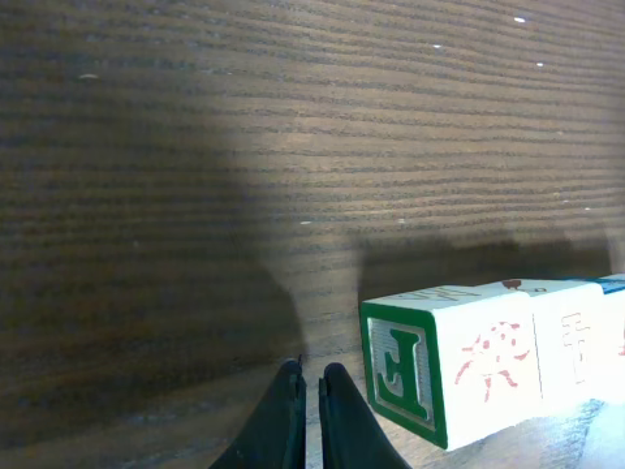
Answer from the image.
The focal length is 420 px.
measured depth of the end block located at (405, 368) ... 4 in
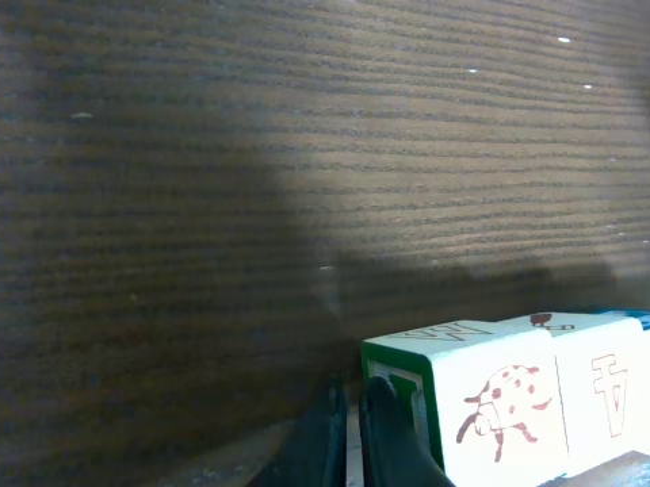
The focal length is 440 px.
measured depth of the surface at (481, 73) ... 5 in
